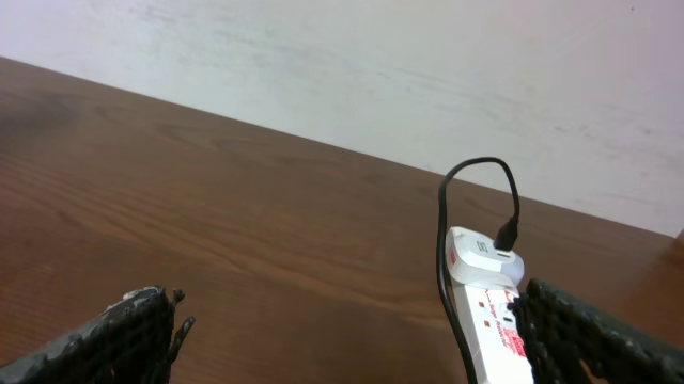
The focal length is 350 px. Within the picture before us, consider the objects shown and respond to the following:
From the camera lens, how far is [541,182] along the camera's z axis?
606 millimetres

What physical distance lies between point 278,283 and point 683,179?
0.68m

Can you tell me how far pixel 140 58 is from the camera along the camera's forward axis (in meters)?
0.60

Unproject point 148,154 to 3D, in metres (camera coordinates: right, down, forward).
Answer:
(-0.259, -0.049, 0.469)

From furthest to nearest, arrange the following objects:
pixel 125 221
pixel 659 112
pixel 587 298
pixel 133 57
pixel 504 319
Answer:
pixel 133 57, pixel 659 112, pixel 587 298, pixel 125 221, pixel 504 319

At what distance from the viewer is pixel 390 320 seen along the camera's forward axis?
0.31m

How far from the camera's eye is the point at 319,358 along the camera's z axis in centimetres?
26.3

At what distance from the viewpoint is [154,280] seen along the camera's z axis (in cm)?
29.6

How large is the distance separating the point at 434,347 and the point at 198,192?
30.8 cm

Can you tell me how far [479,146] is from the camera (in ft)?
1.94

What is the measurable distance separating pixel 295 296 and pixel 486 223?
0.984 feet

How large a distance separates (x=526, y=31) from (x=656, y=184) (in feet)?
1.15

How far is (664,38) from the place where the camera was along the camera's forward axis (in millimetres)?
479

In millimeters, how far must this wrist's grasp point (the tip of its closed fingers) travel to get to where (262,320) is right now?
210

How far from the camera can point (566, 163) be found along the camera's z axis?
1.913 ft

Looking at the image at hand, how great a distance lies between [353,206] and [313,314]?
18.4cm

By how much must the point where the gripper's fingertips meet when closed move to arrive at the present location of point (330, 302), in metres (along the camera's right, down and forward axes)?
(-0.007, 0.066, 0.217)

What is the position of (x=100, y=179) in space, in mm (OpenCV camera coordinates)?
(-277, -13, 401)

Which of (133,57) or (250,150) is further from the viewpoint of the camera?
(133,57)

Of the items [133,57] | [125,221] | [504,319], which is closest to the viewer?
[504,319]

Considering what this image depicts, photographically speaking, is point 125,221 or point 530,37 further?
point 530,37

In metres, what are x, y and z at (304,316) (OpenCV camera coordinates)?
(-0.030, 0.107, 0.294)

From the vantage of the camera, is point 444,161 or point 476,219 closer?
point 476,219

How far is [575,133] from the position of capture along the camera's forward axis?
1.827 ft

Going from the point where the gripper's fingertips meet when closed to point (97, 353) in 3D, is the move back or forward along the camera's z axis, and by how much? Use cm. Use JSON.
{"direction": "back", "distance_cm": 2.7}

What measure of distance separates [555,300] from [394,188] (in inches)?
17.39

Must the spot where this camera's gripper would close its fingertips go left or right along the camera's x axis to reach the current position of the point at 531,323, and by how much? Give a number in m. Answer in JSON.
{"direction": "right", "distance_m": 0.047}
